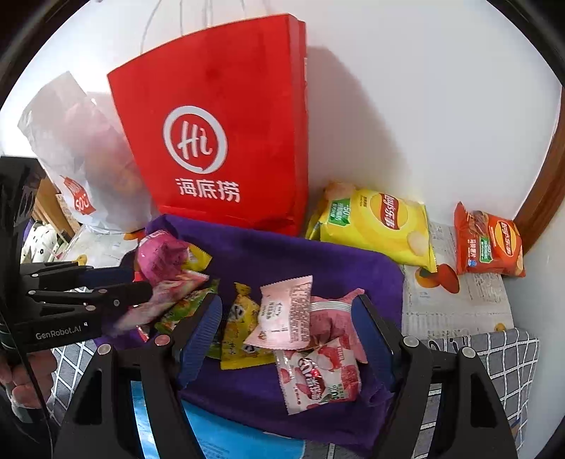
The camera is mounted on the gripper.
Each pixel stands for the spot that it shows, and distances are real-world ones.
Q: distance between the spot at (x=415, y=325) and the spot at (x=251, y=136)? Use a full sentence.
A straight line from the spot at (x=415, y=325) to the spot at (x=251, y=136) would be 26.8 cm long.

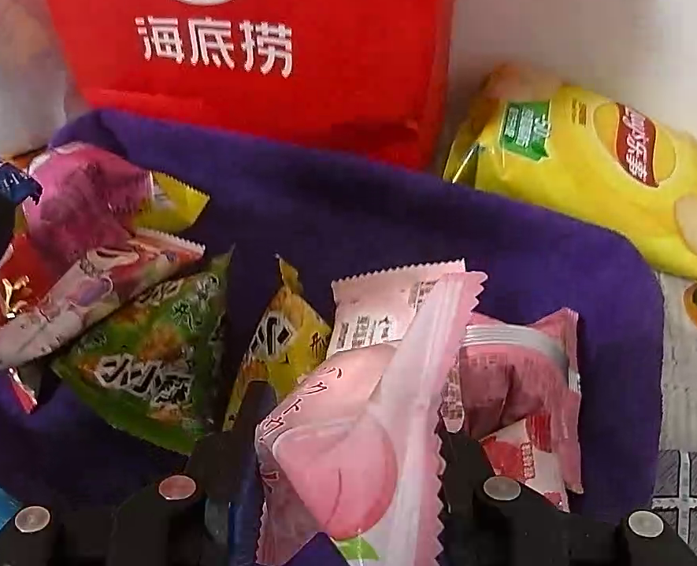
Q: distance between the spot at (x=423, y=44) and the spot at (x=201, y=394)? Use a full sentence.
A straight line from the spot at (x=423, y=44) to the spot at (x=201, y=394) would be 16.8 cm long.

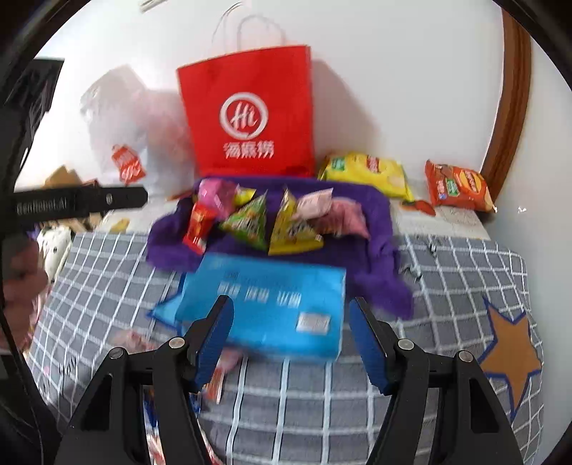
Q: distance between the spot at (x=441, y=329) and the spot at (x=193, y=339)? Use a full sentence.
A straight line from the spot at (x=441, y=329) to the spot at (x=193, y=339) would be 26.1 cm long.

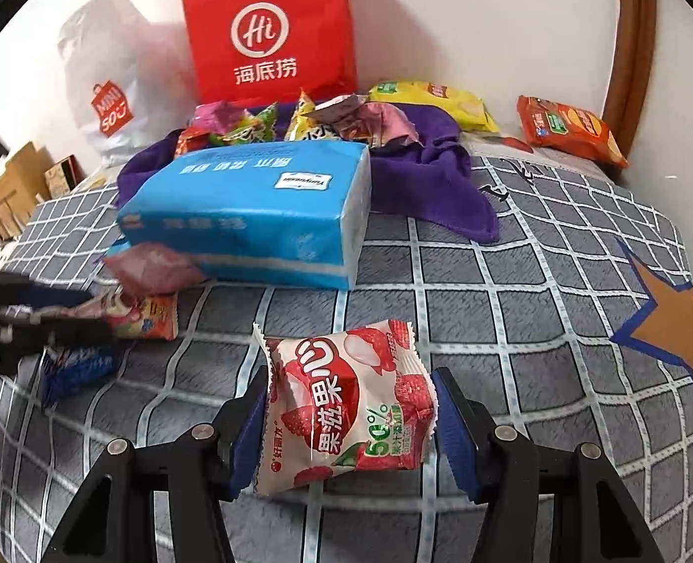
Q: distance between the spot at (x=462, y=547) and the spot at (x=229, y=343)? Use a full sentence.
A straight line from the spot at (x=462, y=547) to the spot at (x=229, y=343) would be 14.4 cm long.

